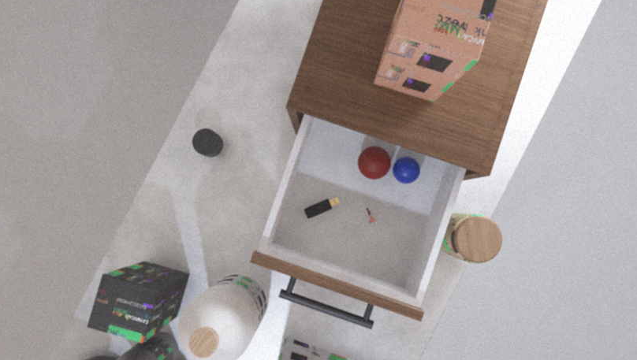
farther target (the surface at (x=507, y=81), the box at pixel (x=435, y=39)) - the surface at (x=507, y=81)
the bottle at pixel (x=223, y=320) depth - 72.1 centimeters
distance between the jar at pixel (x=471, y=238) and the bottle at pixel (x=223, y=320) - 33.9 centimeters
